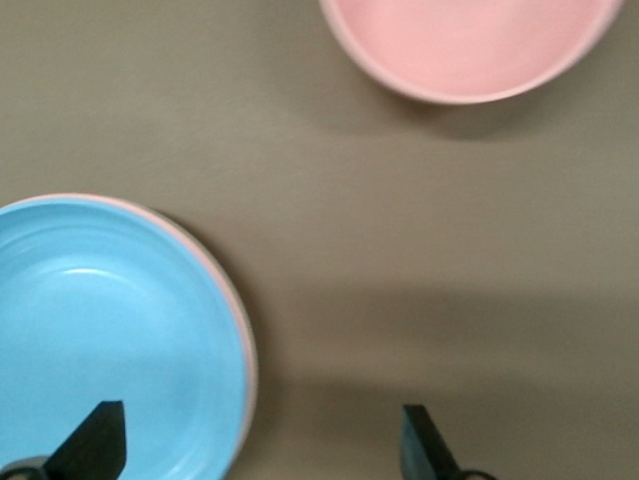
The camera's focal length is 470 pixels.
**Is it more than 440 mm from the camera to pixel (352, 44)? Return JSON.**
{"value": false}

**Order pixel (378, 57) and pixel (158, 123) by distance to the camera: which is closest? Return JSON.**
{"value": "pixel (378, 57)"}

**Estimate the camera's range to pixel (499, 117). Answer in mm. Roughly is fine. Return JSON.**
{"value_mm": 268}

**Estimate the camera's range to pixel (504, 269). Answer in mm. Roughly is fine. Return JSON.**
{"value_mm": 272}

**Estimate how far from the lens pixel (40, 106) is. Answer in mm. Roughly is fine. Return JSON.**
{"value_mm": 280}

**Give me the direct distance from pixel (158, 123) to pixel (298, 186). Answer in mm. Roughly is fine. Return JSON.**
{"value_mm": 92}

